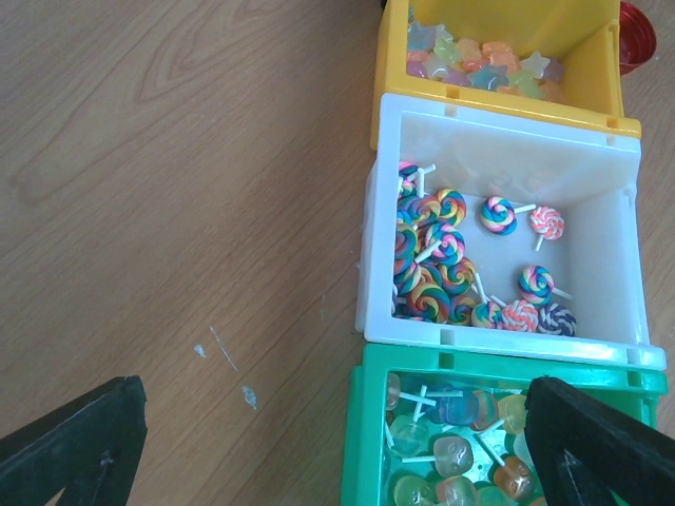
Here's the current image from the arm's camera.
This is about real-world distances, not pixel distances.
If I drew a straight line from the spot at pixel (508, 148) to the spot at pixel (519, 428), how long would it be? Just about 16.0 cm.
How far apart are the spot at pixel (389, 138) and the spot at pixel (276, 420) in real space, point to point? That's roughly 16.2 cm.
Distance of the spot at pixel (389, 138) from the lens? Somewhere near 19.7 cm.
Tell me the distance from the camera to the spot at pixel (326, 421). I'd estimate 23.4 cm.
Given 19 cm, is the spot at pixel (503, 410) nearer the camera than that? (Y/N) N
What distance separates the spot at pixel (460, 252) from the camera? That's 25.4 cm.
Work out how far the spot at pixel (276, 420) is from the camera's viewpoint. I'd say 23.0 cm.
What's the distance to the spot at pixel (519, 428) from the camera position? The camera is 23.8 cm from the spot at pixel (519, 428).
